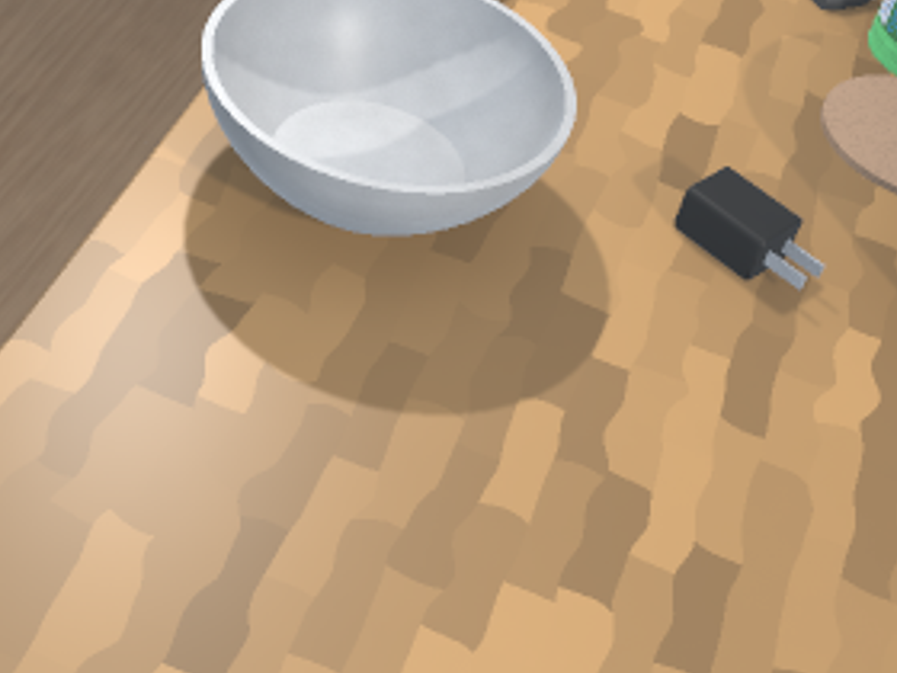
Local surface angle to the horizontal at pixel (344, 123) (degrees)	0 deg
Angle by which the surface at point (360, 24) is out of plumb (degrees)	32 deg
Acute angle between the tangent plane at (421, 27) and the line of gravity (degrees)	29 deg
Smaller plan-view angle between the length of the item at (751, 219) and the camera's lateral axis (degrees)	45 deg
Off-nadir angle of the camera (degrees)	47 deg
